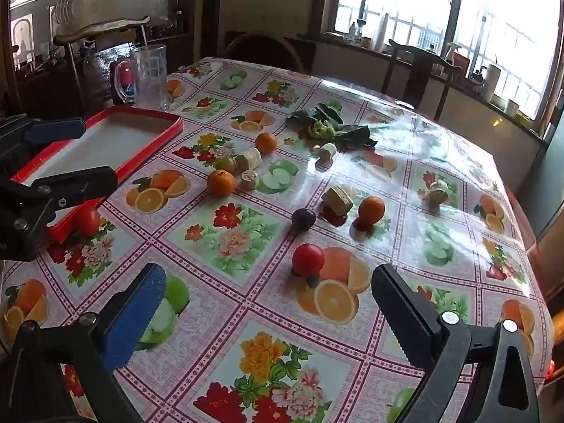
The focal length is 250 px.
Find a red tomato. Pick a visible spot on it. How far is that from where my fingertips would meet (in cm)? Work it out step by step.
Where the fingertips would meet: at (270, 262), depth ~ 12.9 cm
Red tomato: at (308, 259), depth ~ 22.9 cm
Forward = object depth - fingertip depth = 22.9 - 12.9 = 10.0 cm
Right of the fingertips ~ 3.6 cm
Down from the fingertips ~ 2.6 cm
Distance = sqrt(forward**2 + right**2 + down**2) = sqrt(10.0**2 + 3.6**2 + 2.6**2) = 10.9 cm
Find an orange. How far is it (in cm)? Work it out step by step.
Location: (220, 182)
Opposite edges: (207, 183), (235, 183)
Size in pixels = 235 - 207 = 28 px
Real size ~ 3.5 cm
Distance from the camera = focal length * real size / size in pixels = 250 * 3.5 / 28 = 31.2 cm
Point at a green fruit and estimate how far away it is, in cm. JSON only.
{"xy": [176, 292], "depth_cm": 21.1}
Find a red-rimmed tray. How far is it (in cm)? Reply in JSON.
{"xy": [120, 137], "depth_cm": 40.0}
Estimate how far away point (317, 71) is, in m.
1.60
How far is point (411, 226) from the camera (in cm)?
30.2
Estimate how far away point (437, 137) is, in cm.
46.0
